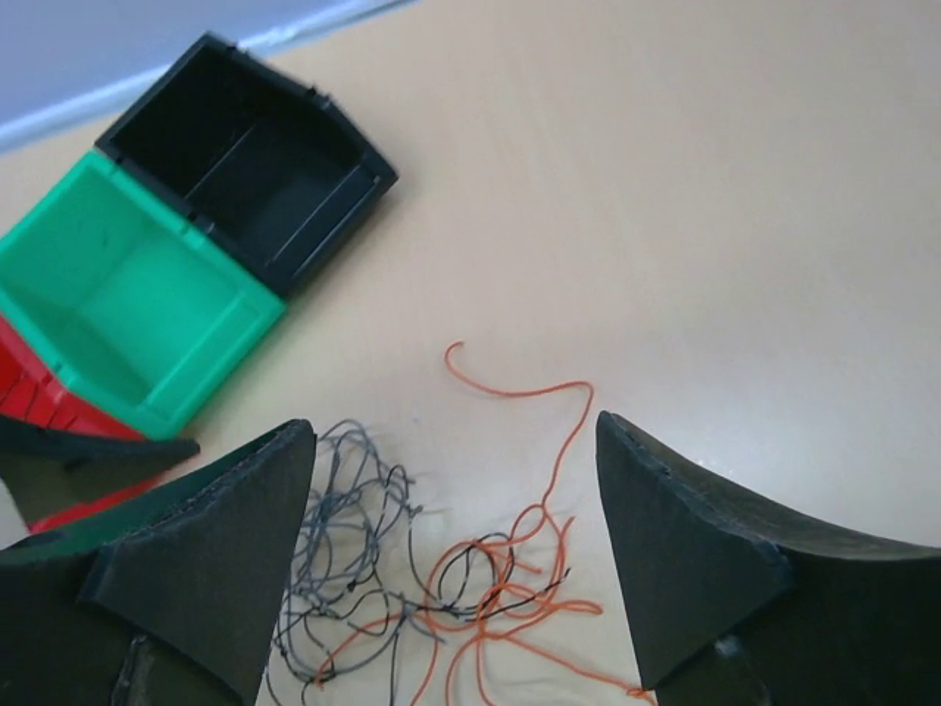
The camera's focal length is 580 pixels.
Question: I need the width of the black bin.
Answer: 115 millimeters.

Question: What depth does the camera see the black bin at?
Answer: 477 millimeters.

